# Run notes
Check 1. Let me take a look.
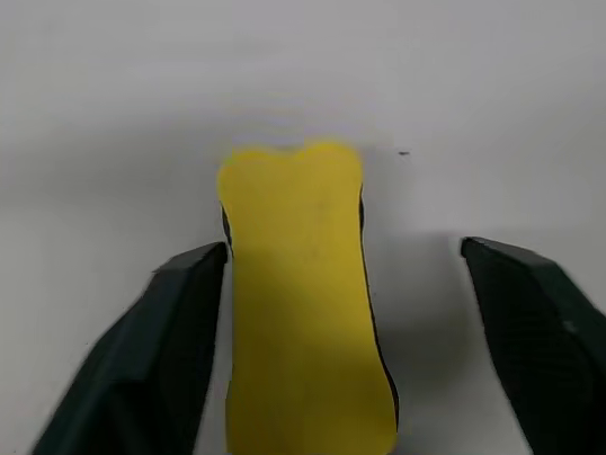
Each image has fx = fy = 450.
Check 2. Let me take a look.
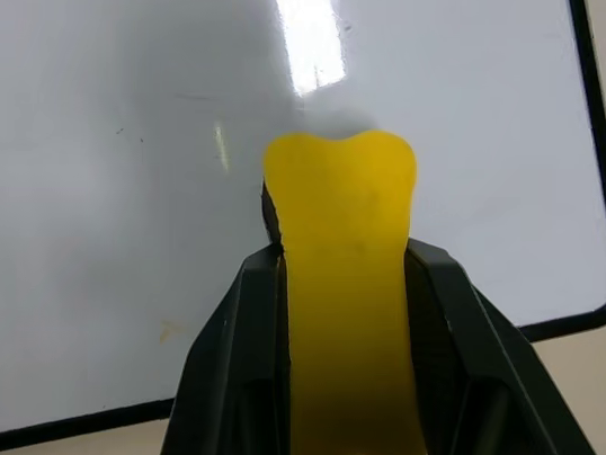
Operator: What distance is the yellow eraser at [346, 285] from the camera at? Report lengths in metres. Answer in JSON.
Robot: {"answer_m": 0.085}
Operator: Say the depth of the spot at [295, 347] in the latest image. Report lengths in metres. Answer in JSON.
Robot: {"answer_m": 0.083}
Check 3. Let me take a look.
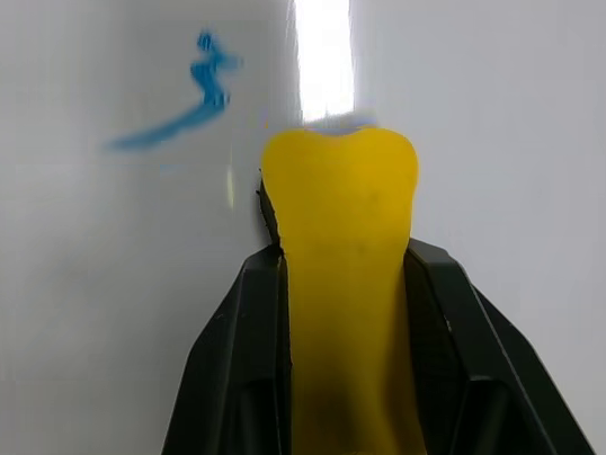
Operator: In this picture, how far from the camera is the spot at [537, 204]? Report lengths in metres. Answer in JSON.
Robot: {"answer_m": 0.112}
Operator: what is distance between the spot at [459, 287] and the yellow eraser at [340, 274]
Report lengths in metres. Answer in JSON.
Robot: {"answer_m": 0.022}
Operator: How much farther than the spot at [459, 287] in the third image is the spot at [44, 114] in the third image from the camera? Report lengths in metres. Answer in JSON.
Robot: {"answer_m": 0.026}
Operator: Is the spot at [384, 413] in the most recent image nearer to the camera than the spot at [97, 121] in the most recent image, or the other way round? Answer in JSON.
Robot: {"answer": "spot at [384, 413] in the most recent image"}
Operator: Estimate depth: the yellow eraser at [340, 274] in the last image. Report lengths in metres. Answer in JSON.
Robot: {"answer_m": 0.086}
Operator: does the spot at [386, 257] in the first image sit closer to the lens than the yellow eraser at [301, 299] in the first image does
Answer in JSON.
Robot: {"answer": false}
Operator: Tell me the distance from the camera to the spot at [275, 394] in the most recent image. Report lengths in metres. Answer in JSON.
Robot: {"answer_m": 0.062}
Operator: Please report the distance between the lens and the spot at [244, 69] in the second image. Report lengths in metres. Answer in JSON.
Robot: {"answer_m": 0.111}
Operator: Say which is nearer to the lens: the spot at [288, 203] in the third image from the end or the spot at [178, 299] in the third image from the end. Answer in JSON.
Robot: {"answer": "spot at [178, 299] in the third image from the end"}
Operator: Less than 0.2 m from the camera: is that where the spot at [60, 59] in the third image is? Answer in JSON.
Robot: {"answer": true}
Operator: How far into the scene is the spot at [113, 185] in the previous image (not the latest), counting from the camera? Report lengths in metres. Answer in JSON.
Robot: {"answer_m": 0.111}
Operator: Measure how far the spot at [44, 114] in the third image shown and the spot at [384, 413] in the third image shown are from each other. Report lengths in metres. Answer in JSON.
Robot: {"answer_m": 0.098}
